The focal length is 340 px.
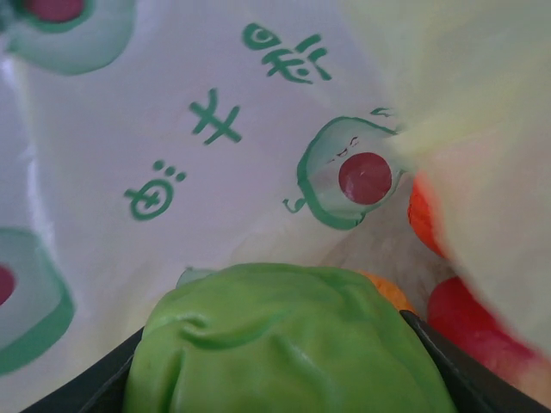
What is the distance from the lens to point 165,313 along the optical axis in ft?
0.242

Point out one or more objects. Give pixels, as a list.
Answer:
- orange fruit [422, 215]

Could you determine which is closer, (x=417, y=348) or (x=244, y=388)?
(x=244, y=388)

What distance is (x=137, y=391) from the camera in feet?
0.219

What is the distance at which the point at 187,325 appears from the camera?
67 mm

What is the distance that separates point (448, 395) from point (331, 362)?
27 mm

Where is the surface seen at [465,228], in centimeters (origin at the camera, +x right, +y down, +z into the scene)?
(6.7, 0.8, 12.0)

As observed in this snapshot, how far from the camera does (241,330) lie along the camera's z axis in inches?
2.44

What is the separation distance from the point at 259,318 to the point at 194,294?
0.020 metres

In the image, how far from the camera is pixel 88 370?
0.063m

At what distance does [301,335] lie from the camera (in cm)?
6.1

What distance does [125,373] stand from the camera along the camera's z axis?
0.213 ft

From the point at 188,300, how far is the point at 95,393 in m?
0.024

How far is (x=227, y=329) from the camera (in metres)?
0.062

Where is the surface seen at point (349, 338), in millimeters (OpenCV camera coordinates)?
(13, 24, 62)
